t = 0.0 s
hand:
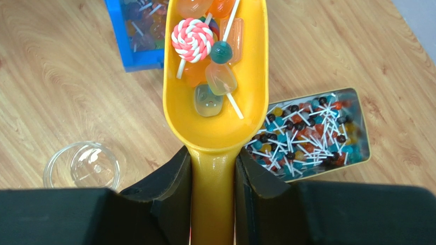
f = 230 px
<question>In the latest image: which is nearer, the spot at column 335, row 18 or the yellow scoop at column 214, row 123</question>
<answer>The yellow scoop at column 214, row 123.</answer>
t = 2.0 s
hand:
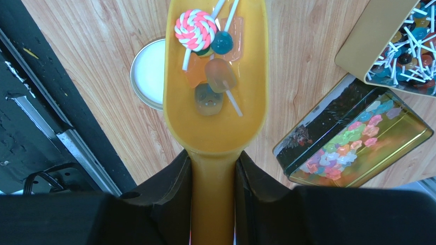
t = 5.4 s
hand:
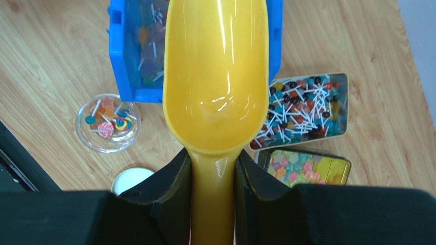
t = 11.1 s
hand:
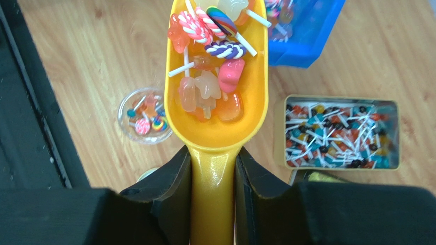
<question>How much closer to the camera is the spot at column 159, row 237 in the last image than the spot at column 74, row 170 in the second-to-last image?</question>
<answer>0.303 m.</answer>
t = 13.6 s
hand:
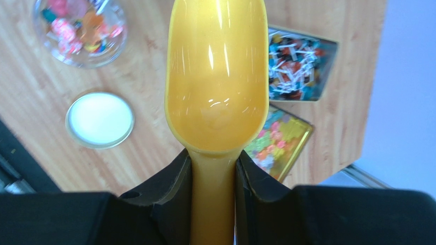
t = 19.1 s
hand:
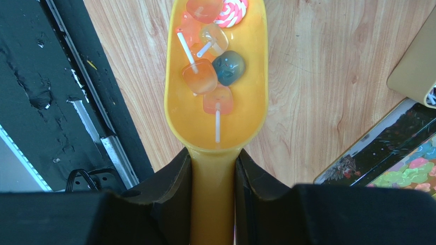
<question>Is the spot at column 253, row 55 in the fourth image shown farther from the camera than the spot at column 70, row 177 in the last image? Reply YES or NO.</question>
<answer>NO.</answer>
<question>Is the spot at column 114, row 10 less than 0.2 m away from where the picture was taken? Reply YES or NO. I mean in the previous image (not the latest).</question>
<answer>NO.</answer>
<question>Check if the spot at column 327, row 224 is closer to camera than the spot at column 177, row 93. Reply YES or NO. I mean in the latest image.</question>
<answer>YES.</answer>
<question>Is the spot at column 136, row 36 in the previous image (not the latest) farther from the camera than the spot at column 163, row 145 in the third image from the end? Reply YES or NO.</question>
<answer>NO.</answer>
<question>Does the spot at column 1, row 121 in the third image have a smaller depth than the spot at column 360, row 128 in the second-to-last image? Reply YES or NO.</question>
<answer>YES.</answer>
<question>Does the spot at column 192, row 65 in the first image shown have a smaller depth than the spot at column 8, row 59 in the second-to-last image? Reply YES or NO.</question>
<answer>YES.</answer>
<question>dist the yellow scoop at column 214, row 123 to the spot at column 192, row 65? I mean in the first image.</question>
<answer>Around 0.037 m.</answer>
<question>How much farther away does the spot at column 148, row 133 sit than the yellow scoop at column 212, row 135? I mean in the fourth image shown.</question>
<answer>Around 0.253 m.</answer>
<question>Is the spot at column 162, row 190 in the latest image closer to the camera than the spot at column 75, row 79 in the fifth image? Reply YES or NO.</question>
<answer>YES.</answer>
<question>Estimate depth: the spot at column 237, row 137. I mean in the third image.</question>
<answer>Around 0.119 m.</answer>
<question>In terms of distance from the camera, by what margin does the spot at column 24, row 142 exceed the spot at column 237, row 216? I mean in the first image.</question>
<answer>Around 0.217 m.</answer>
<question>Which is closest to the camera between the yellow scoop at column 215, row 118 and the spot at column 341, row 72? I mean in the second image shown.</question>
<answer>The yellow scoop at column 215, row 118.</answer>
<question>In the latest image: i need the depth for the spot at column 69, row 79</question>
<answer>Around 0.243 m.</answer>
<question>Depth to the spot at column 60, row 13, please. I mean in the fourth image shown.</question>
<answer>Around 0.376 m.</answer>
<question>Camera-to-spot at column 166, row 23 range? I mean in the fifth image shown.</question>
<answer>Around 0.308 m.</answer>
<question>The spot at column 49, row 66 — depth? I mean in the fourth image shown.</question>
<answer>Around 0.368 m.</answer>
